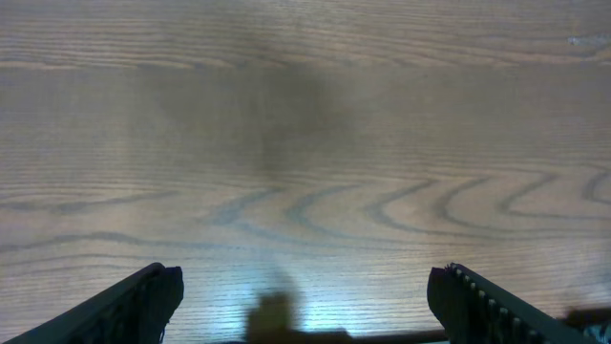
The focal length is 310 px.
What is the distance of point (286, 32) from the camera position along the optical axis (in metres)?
0.469

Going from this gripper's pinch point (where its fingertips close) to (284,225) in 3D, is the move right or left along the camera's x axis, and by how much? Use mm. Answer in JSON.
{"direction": "left", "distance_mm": 30}

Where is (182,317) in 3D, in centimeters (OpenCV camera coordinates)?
(-15.6, 18.1, 38.4)

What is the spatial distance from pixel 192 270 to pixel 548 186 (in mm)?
521

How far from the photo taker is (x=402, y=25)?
0.489 meters

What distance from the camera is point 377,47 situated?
0.478 m

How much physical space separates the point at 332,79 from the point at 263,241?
0.252 metres

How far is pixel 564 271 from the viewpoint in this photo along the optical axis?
1.429 ft

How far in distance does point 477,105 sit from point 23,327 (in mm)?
674

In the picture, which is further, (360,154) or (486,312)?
(360,154)

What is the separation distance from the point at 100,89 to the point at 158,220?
0.665ft

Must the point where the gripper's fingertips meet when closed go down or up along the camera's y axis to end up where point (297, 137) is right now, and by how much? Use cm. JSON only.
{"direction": "up", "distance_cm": 8.3}

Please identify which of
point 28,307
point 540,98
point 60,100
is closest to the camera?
point 28,307

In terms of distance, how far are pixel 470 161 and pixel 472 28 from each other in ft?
0.733

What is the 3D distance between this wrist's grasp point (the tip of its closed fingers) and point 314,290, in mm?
330

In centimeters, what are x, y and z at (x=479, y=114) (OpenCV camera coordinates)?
(26.3, -8.9, 47.2)

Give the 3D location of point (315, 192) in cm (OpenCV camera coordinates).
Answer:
(1.0, 2.8, 42.7)

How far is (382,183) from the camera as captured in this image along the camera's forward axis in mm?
437

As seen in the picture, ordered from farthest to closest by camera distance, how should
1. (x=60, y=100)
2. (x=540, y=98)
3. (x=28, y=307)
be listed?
(x=540, y=98) > (x=60, y=100) > (x=28, y=307)

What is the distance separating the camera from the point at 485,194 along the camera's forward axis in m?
0.447

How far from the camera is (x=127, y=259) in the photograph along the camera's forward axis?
1.281 ft

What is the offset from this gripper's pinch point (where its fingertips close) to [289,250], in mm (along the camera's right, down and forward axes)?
(-23, 70, 314)

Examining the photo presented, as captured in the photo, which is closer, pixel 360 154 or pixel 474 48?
pixel 360 154

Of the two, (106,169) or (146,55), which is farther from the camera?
(146,55)

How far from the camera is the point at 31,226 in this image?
38.8cm

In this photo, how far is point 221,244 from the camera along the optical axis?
40.3 centimetres

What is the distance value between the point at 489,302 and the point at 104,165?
18.17 inches
